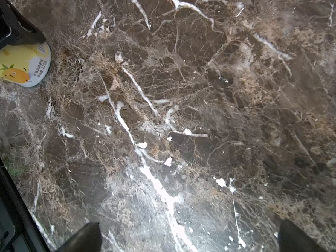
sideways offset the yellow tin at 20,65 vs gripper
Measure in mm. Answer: left 229 mm
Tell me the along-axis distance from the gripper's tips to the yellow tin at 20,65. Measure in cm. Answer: 20.2 cm
